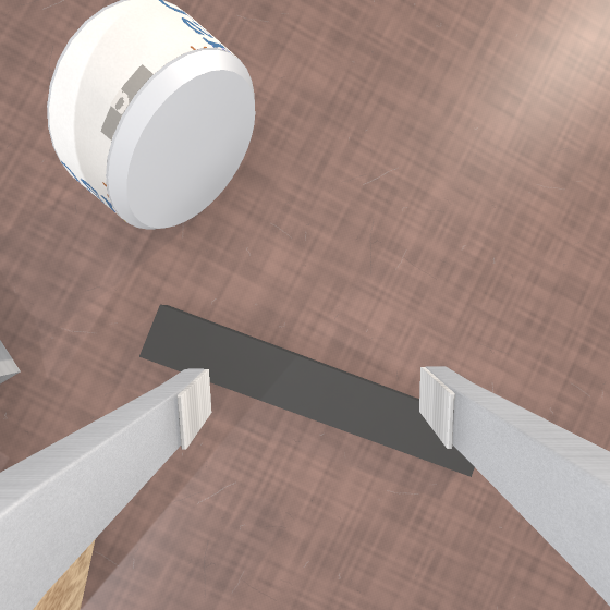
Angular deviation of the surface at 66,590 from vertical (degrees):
0°
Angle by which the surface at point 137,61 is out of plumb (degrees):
84°
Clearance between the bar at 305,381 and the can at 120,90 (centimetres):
4.1 cm
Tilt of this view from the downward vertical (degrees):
4°
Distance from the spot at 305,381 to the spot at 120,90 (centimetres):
14.7 cm
